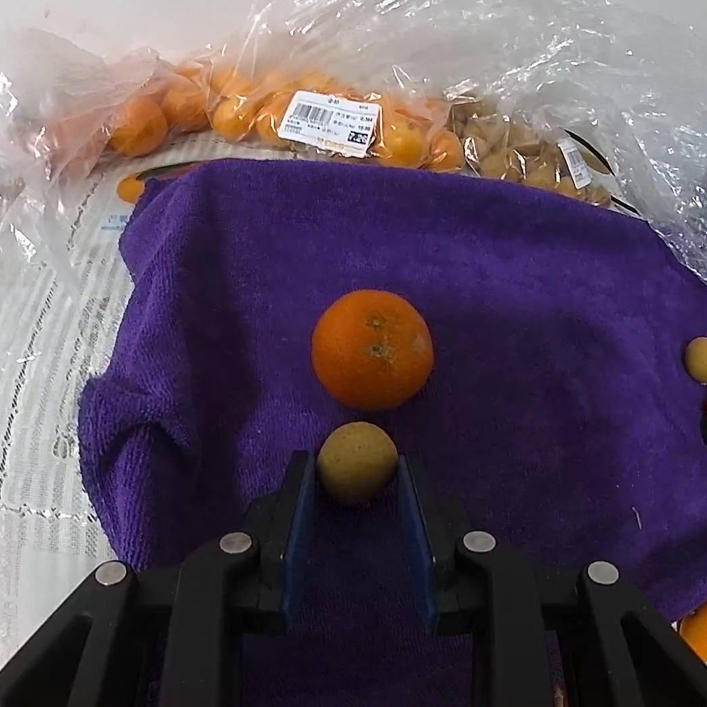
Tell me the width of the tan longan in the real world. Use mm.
Around 25 mm, I'd say.
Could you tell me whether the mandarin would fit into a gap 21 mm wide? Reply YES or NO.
NO
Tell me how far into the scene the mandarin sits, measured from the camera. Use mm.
The depth is 128 mm.
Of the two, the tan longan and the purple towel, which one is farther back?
Probably the purple towel.
